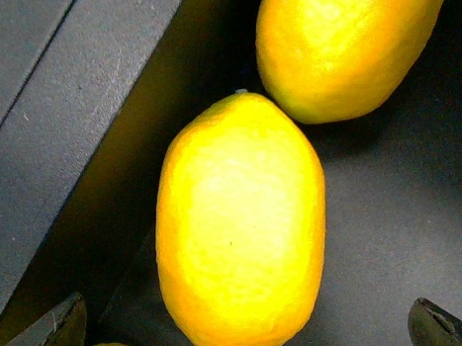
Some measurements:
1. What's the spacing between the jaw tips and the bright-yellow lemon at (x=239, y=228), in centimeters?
About 2.1 cm straight-line.
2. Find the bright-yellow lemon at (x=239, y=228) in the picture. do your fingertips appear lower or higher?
In the picture, the fingertips appear lower than the bright-yellow lemon at (x=239, y=228).
